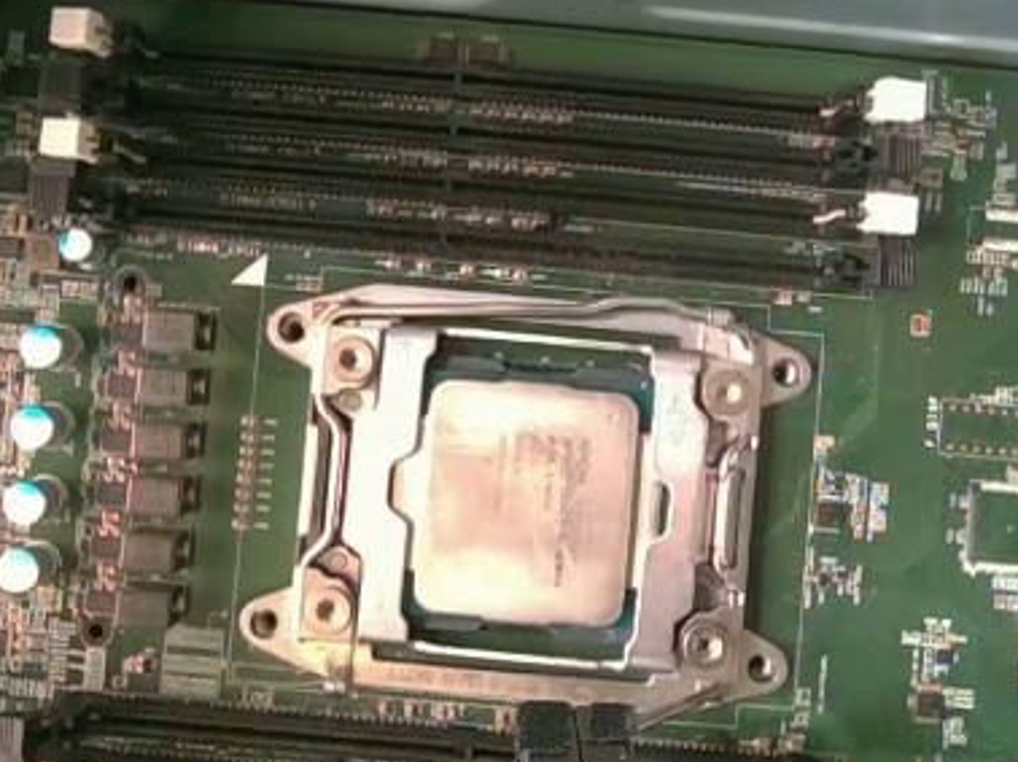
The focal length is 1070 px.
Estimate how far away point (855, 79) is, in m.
0.204
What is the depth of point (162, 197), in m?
0.202
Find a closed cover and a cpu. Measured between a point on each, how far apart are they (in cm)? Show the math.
Closed cover: pixel (709, 526), depth ≈ 19.6 cm
Cpu: pixel (518, 496), depth ≈ 19.4 cm
Gap in the image plane ≈ 3.6 cm
Depth gap = 19.6 − 19.4 = 0.2 cm
Distance = √(gap in the image plane² + depth gap²) = √(3.6² + 0.2²) = 3.6 cm
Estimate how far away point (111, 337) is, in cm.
20.3
